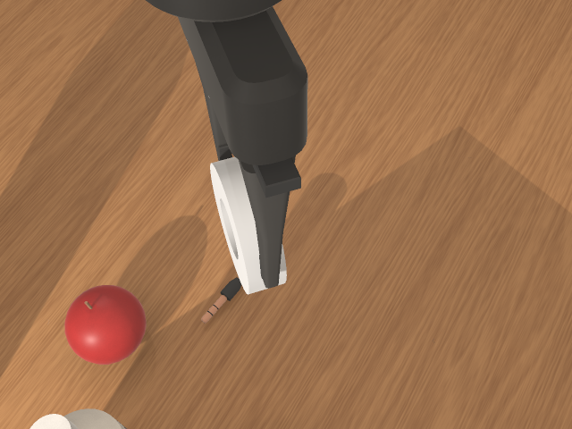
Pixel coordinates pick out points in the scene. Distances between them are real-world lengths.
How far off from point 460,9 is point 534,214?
0.957 feet

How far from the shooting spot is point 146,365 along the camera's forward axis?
58.7cm

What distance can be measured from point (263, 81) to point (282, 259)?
134 millimetres

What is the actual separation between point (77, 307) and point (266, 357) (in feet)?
0.540

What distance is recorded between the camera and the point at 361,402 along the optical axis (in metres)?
0.535

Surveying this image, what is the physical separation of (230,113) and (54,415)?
0.295m

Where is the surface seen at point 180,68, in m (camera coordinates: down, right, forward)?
(-0.174, -0.126, 0.800)

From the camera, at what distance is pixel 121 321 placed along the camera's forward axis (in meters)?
0.554

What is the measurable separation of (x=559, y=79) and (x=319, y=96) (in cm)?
24.8

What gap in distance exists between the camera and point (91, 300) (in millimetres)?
559

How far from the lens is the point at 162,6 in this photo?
0.208 metres

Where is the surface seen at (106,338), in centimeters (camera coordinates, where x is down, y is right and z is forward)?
(10.1, -14.7, 54.9)

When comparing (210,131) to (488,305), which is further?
(210,131)

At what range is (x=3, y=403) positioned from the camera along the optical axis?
0.590 metres

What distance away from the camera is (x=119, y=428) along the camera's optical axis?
1.478ft

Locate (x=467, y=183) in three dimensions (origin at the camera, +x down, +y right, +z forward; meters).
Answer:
(-0.029, 0.172, 0.635)

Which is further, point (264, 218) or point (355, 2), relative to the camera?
point (355, 2)

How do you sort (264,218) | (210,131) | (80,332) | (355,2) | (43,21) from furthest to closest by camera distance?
(43,21), (355,2), (210,131), (80,332), (264,218)

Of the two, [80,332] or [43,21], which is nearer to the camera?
[80,332]

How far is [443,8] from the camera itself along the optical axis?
0.778 m

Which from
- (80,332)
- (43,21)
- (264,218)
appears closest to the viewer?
(264,218)

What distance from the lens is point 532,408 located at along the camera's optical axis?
0.509 metres

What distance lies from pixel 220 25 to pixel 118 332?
0.394 m
